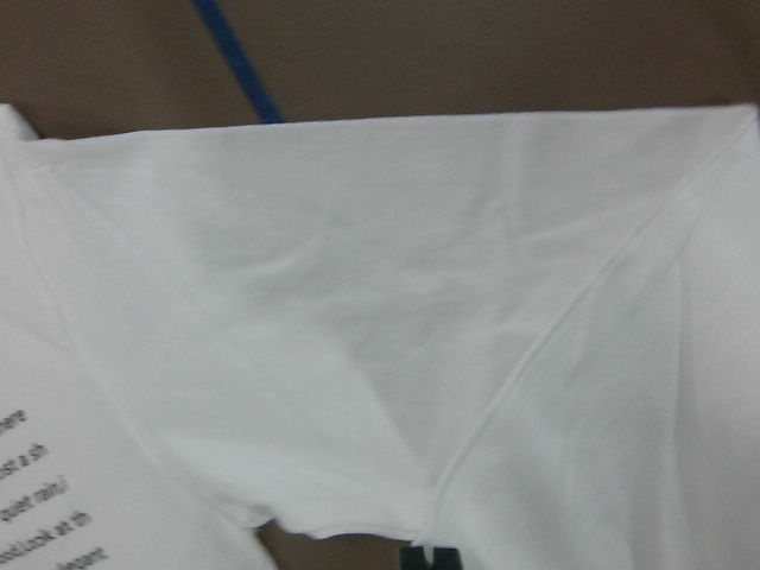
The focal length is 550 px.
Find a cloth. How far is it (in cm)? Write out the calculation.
Position in the image: (466, 333)
Opposite edges: (381, 120), (381, 533)
Span in pixels = 533 - 120 = 413 px
Actual span ≈ 19.1 cm
Depth = focal length × actual span / span in pixels = 550 × 19.1 / 413 = 25.4 cm
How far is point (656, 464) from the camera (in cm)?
23.2
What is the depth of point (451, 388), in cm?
24.8
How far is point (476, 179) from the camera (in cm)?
23.0
